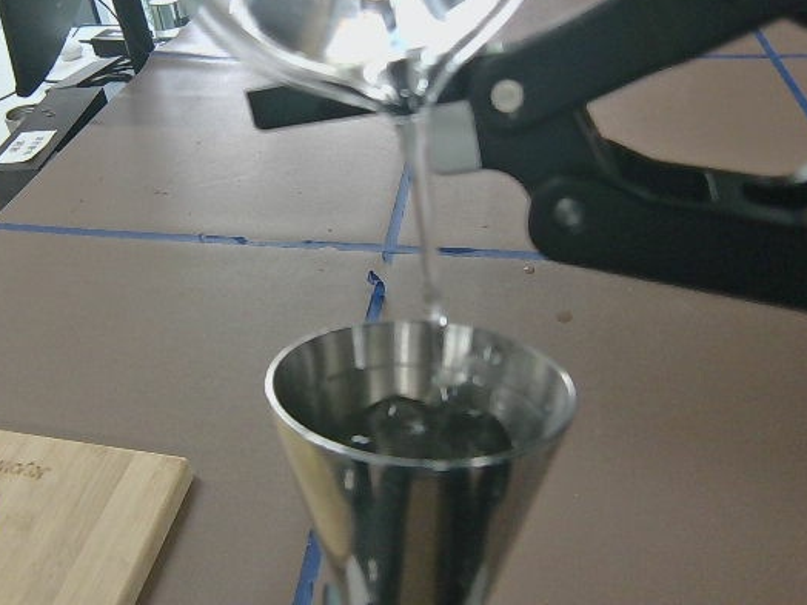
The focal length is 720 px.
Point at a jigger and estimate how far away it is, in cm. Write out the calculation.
Position in the image: (418, 528)
Endpoints: (290, 463), (549, 463)
Size in pixels = 549 − 290 = 259 px
Actual size ≈ 5.9 cm
Depth = focal length × actual size / size in pixels = 720 × 5.9 / 259 = 16.4 cm
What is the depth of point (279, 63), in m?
0.121
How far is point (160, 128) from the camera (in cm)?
83.5
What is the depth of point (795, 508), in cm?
39.5
